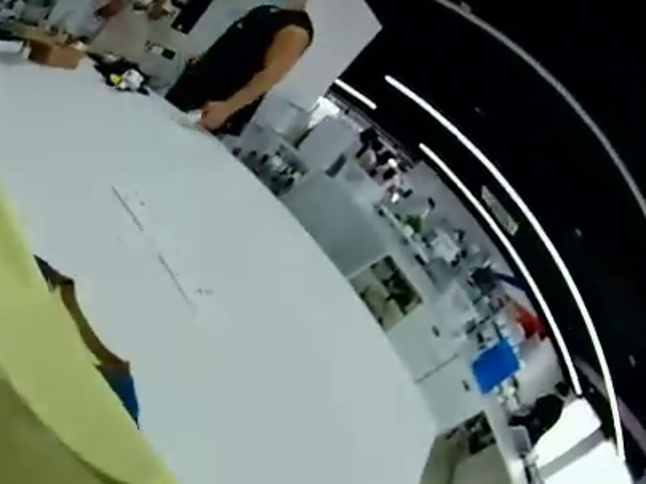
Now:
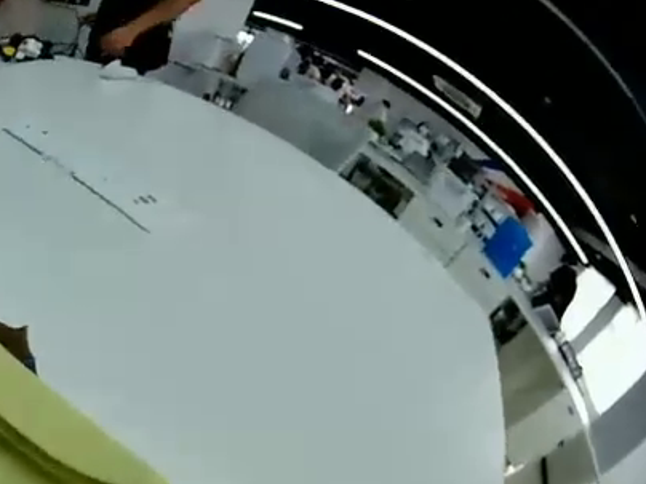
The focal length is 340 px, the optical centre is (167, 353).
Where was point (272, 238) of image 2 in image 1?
[275, 335]
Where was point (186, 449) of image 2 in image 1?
[200, 440]
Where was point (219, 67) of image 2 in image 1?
[286, 135]
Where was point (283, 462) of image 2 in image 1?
[244, 461]
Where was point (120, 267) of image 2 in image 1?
[185, 335]
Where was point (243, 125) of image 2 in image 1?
[288, 219]
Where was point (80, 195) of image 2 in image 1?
[168, 274]
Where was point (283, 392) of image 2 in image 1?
[253, 428]
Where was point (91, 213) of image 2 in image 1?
[173, 291]
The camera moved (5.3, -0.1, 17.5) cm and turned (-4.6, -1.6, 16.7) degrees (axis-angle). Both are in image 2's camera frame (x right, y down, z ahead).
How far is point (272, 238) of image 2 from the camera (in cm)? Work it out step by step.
Same point in image 1: (275, 335)
Lens distortion: too large to triangulate
Estimated depth ≈ 31.1 cm
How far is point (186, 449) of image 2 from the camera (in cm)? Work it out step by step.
Same point in image 1: (200, 440)
Lens distortion: small
Without the rotation = (200, 440) rotated by (4.6, 1.6, -16.7) degrees = (228, 398)
Disparity in y = 398 - 449 = -51 px
Pixels from centre = 398 - 353 = 45 px
Depth = (focal length × move down - pixels from centre × move ahead) / disparity = (340 × (-0.1) - 45 × 17.5) / (-51) = (-34 - 787.5) / (-51) = -821.5 / (-51) = 16.1 cm
